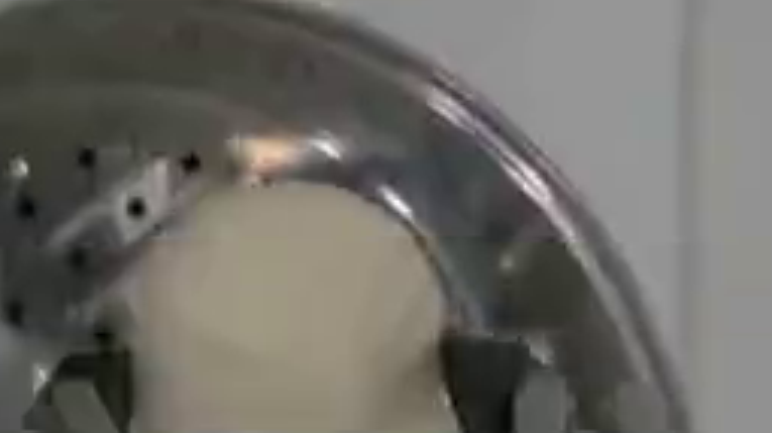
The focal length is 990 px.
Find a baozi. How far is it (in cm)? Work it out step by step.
Position in the image: (289, 304)
Opposite edges: (129, 324), (447, 315)
Span in the image = √((447 - 129)² + (324 - 315)²) = 318 px
True span ≈ 6.3 cm
Depth = focal length × true span / span in the image = 990 × 6.3 / 318 = 19.6 cm
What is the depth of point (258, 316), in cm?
18.6
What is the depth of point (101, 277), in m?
0.30
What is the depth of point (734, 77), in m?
0.60
